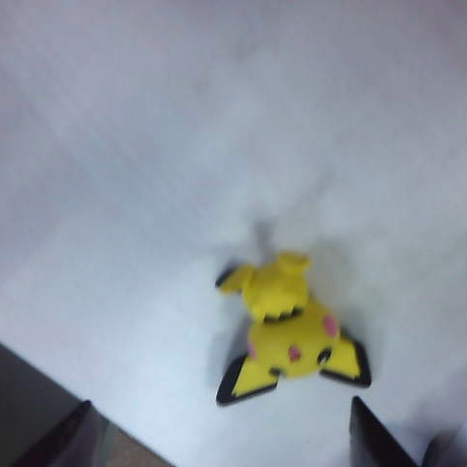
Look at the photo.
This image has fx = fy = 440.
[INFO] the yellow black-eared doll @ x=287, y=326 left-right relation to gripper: right
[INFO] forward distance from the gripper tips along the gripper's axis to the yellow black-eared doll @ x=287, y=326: 5 cm
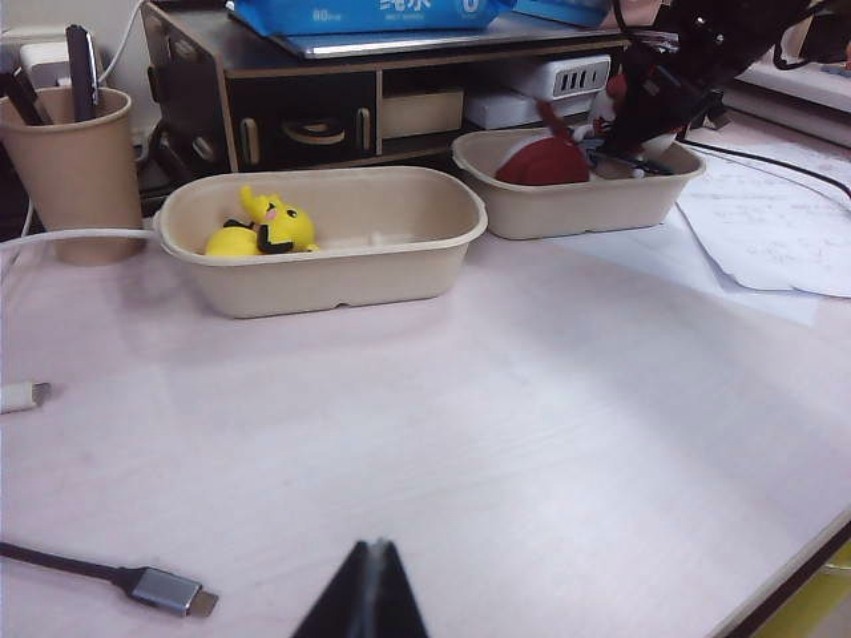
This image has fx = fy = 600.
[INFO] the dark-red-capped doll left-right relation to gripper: right
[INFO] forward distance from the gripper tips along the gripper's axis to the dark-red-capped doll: 35 cm
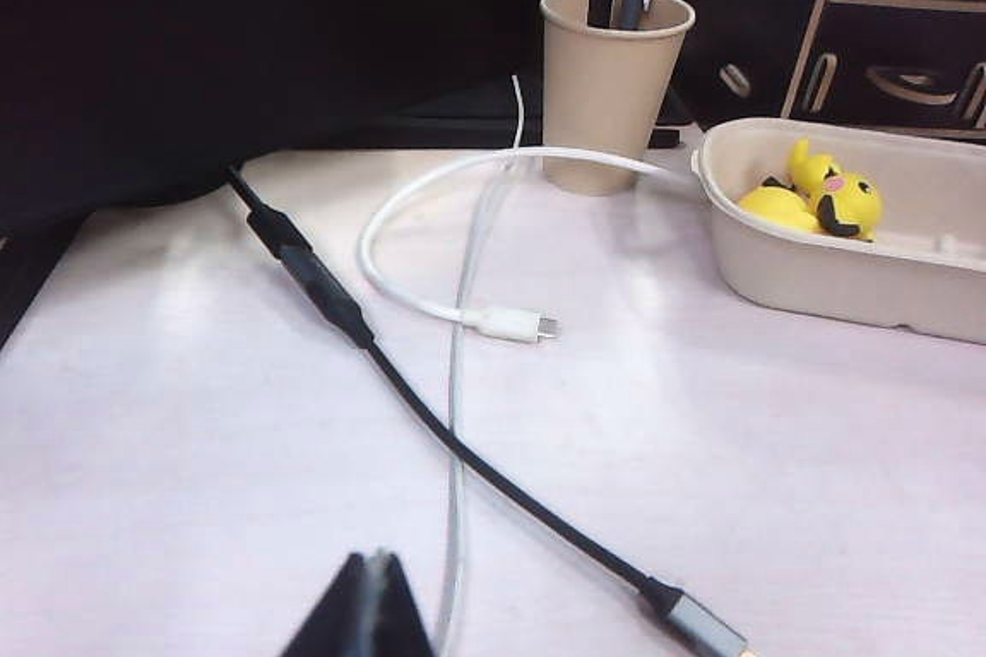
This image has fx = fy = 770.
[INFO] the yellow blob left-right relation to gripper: right
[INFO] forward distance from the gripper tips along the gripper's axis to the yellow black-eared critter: 24 cm
